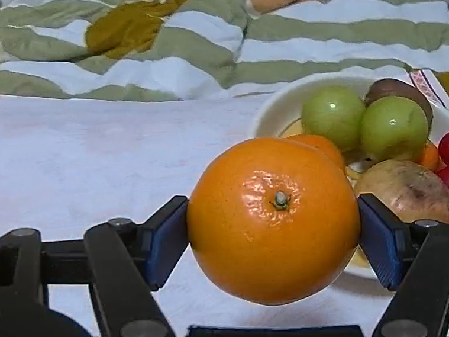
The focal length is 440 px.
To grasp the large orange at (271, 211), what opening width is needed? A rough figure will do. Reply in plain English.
A grasp on the large orange at (271, 211) requires a jaw opening of about 54 mm.
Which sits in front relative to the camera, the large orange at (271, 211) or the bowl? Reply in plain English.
Of the large orange at (271, 211) and the bowl, the lower depth value goes to the large orange.
